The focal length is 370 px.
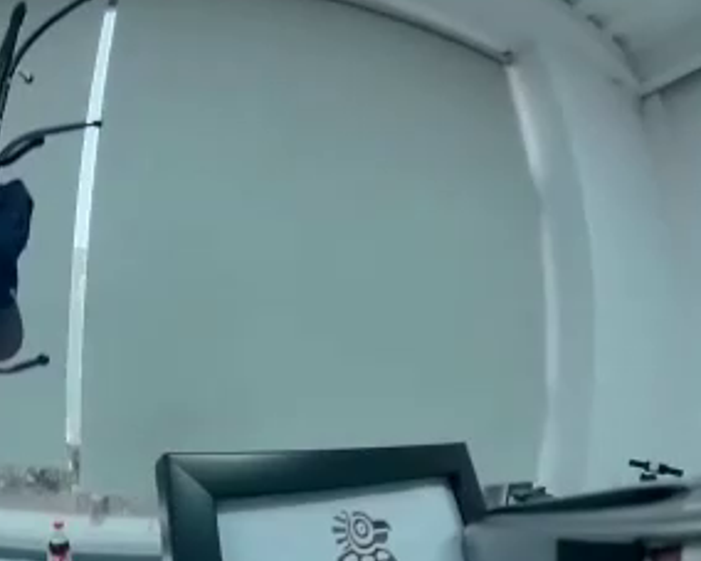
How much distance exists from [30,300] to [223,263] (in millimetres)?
557

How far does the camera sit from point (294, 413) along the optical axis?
1.02m

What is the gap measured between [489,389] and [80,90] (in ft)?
5.53

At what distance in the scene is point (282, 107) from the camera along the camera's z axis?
1.24m

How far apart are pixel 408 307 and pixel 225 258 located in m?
0.60

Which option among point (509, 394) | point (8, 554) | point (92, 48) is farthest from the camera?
point (509, 394)

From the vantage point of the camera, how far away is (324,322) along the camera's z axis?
112.8cm

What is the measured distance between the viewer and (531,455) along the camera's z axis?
4.709 feet

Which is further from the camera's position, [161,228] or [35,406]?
[161,228]

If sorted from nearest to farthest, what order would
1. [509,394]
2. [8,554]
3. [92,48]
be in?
[8,554] → [92,48] → [509,394]

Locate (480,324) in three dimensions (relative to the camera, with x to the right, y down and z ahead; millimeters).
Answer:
(460, 141, 1405)

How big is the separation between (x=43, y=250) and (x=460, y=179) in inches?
56.13

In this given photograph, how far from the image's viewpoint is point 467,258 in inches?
56.61

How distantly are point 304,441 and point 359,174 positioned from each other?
861 millimetres

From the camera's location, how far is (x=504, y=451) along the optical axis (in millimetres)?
1368

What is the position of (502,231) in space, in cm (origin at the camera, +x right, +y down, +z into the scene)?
(58.1, -19.9, 155.6)

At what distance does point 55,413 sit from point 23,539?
1.627ft

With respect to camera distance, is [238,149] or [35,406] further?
[238,149]

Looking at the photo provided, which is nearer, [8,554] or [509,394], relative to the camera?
[8,554]

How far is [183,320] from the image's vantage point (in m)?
0.94

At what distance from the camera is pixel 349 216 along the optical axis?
1249mm

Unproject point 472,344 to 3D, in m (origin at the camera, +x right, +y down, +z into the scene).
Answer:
(0.430, 0.207, 1.372)

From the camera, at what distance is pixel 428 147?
1474 millimetres
